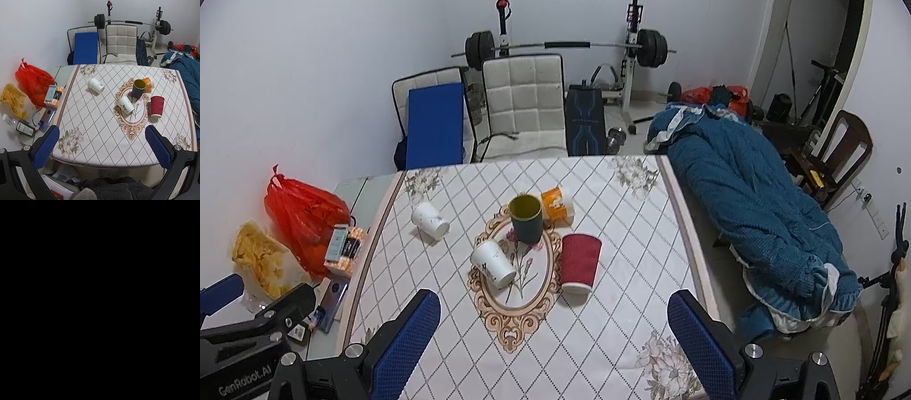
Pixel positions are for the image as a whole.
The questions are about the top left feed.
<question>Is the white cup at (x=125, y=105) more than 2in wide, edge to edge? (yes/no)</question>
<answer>Yes.</answer>
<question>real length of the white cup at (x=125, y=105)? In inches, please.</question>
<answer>3.9in.</answer>
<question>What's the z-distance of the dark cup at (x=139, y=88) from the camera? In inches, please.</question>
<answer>20.5in.</answer>
